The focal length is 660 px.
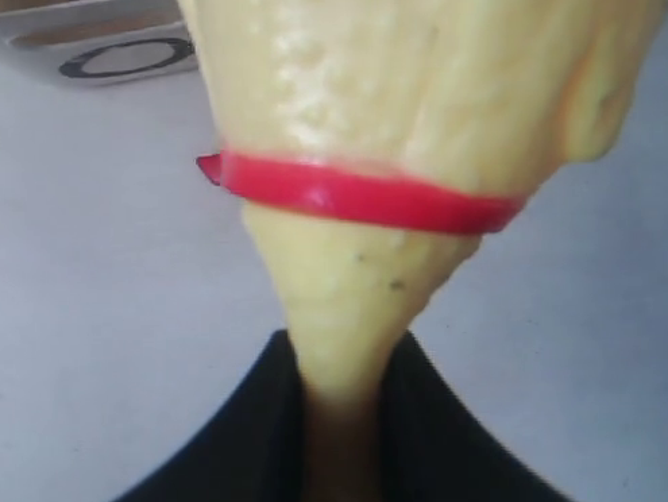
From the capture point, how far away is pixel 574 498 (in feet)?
1.287

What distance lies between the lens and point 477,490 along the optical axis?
72mm

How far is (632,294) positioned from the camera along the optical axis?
1.300 feet

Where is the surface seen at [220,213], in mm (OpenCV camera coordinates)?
(-64, -21, 373)

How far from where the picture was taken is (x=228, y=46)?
3.53 inches

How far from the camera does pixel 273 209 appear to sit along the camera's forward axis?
0.315 ft

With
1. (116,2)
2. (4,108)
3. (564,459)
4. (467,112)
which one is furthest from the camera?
(564,459)

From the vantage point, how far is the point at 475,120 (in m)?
0.084

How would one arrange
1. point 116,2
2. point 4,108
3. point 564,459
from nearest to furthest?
point 116,2, point 4,108, point 564,459

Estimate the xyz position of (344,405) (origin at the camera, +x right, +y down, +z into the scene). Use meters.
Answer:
(0.002, 0.023, 0.103)

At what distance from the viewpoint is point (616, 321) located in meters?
0.395

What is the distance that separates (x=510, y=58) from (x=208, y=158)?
0.969 feet

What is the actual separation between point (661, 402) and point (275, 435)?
1.235 ft

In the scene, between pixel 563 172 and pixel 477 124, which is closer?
pixel 477 124

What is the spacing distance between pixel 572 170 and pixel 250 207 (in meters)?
0.334

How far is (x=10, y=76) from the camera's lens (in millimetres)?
363

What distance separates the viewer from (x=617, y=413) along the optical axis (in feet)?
1.295

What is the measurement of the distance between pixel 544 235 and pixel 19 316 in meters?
0.296

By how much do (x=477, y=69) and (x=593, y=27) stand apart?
0.052 feet

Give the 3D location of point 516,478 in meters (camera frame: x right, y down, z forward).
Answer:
(0.020, 0.025, 0.075)

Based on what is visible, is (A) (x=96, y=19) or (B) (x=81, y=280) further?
(B) (x=81, y=280)

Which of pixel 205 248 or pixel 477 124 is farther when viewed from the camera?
pixel 205 248

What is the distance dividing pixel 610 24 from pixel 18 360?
355 mm
